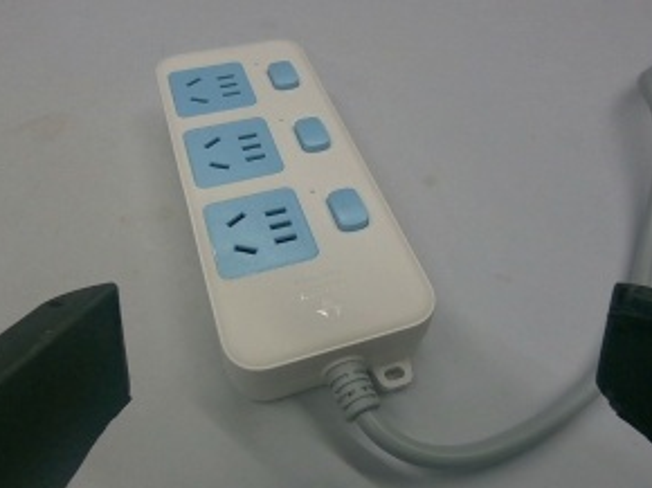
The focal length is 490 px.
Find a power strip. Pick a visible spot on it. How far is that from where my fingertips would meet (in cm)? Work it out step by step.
Where the fingertips would meet: at (357, 297), depth: about 11.2 cm
Power strip: at (293, 212), depth: about 17.5 cm
Forward = object depth - fingertip depth = 17.5 - 11.2 = 6.3 cm
Right of the fingertips: about -1.8 cm
Down from the fingertips: about -2.7 cm
Total distance = sqrt(forward^2 + right^2 + down^2) = sqrt(6.3^2 + (-1.8)^2 + (-2.7)^2) = 7.1 cm
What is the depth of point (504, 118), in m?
0.254
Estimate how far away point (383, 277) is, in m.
0.161
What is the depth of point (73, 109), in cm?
24.9
